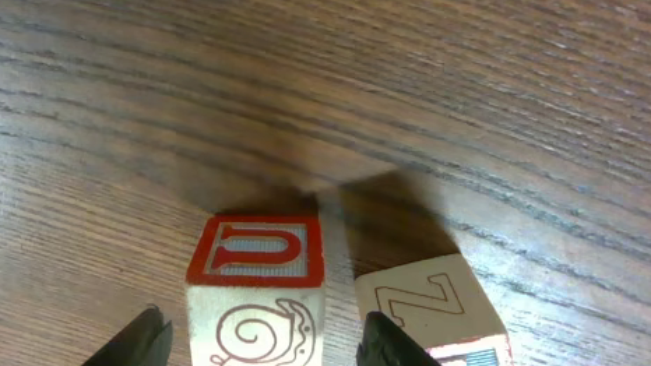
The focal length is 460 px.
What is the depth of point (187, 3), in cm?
10.2
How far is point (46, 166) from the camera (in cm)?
12.0
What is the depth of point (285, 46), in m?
0.104
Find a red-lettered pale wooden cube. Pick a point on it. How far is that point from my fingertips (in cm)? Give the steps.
Where the fingertips would meet: pixel (260, 333), depth ~ 9.5 cm
Red-lettered pale wooden cube: pixel (254, 281), depth ~ 9.3 cm
Ahead = object depth - fingertip depth = 9.3 - 9.5 = -0.2 cm
Right of the fingertips ~ -0.1 cm
Down from the fingertips ~ -1.1 cm
Total distance = sqrt(ahead**2 + right**2 + down**2) = sqrt((-0.2)**2 + (-0.1)**2 + (-1.1)**2) = 1.1 cm
